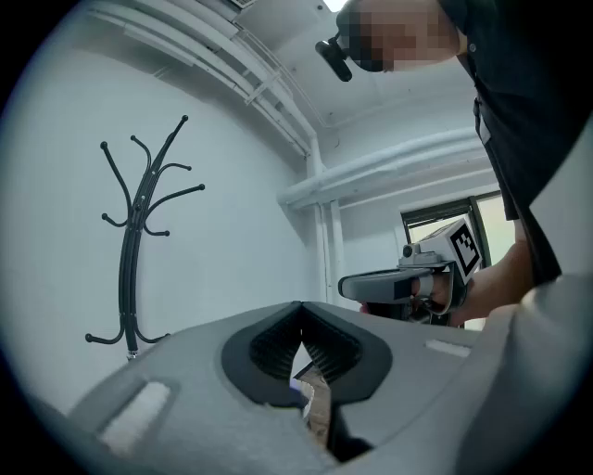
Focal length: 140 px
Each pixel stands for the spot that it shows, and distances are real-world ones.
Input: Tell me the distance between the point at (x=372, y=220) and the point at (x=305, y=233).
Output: 0.8 metres.
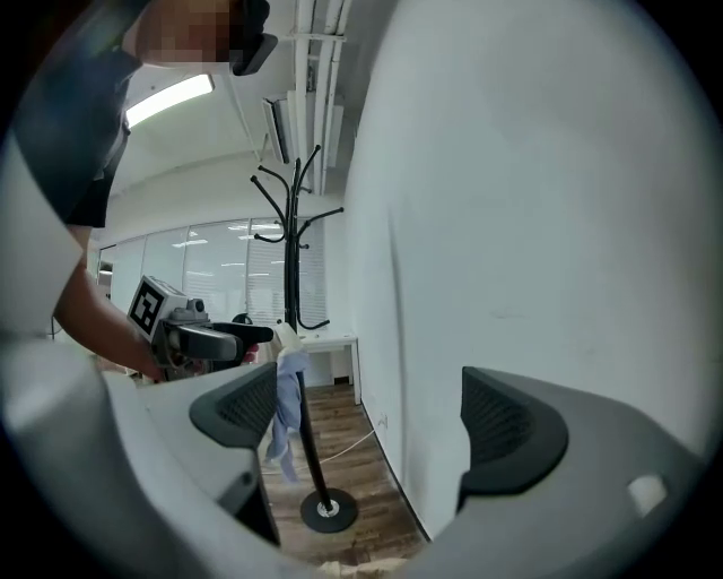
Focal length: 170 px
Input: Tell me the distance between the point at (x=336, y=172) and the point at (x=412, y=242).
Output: 2.6 metres.
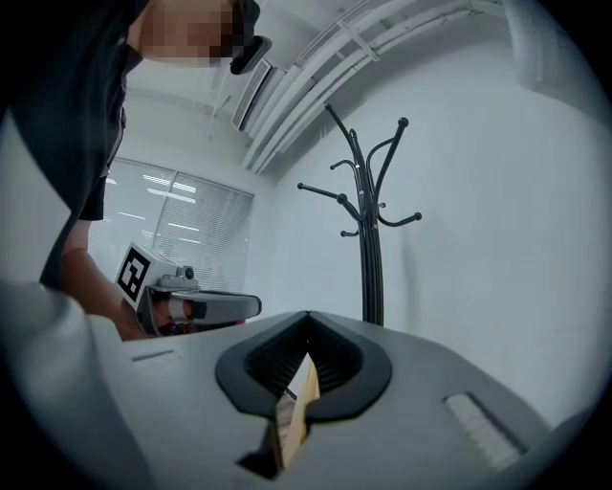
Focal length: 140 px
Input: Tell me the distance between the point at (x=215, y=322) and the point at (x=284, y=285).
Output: 1.4 metres.
